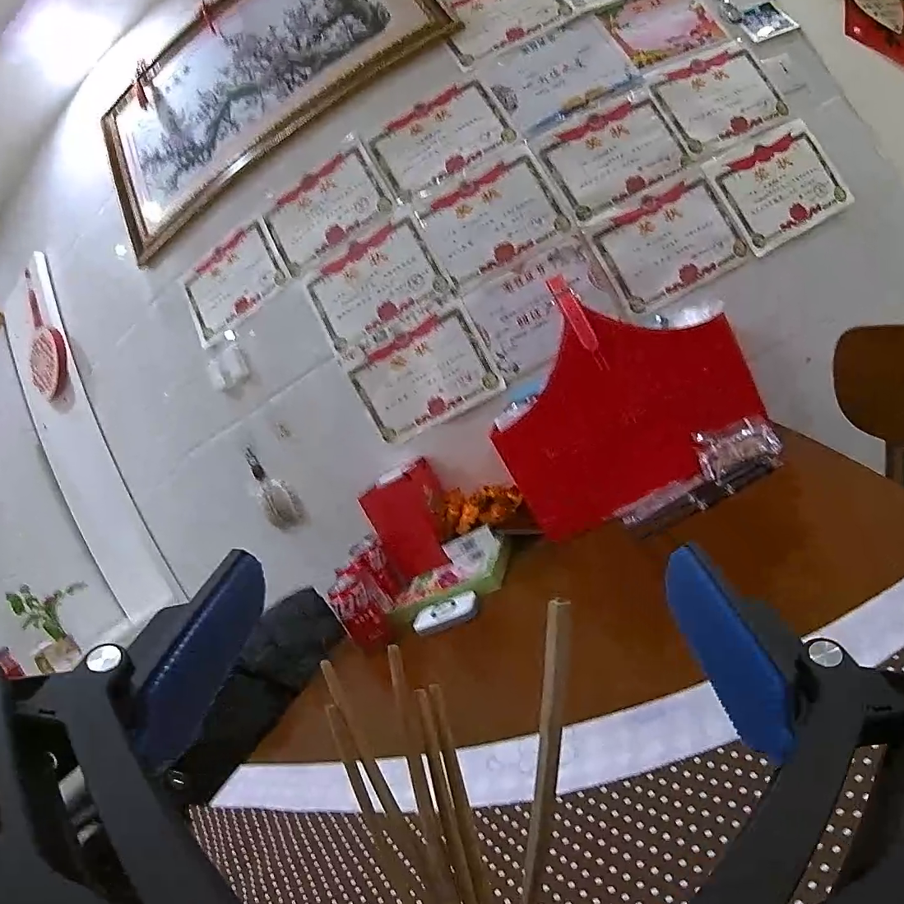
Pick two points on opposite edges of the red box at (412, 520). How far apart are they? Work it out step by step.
Actual span ≈ 12.0 cm
Edges: (379, 538), (437, 508)
Apparent span = √((437 − 379)² + (538 − 508)²) = 65 px
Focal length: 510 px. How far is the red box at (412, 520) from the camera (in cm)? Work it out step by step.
Depth = focal length × actual span ÷ apparent span = 510 × 12.0 ÷ 65 = 94.2 cm
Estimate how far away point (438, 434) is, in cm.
100.3
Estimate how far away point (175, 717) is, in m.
0.063
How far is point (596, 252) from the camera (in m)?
0.890
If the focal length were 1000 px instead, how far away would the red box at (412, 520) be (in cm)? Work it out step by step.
Depth = focal length × actual span ÷ apparent span = 1000 × 12.0 ÷ 65 = 184.6 cm
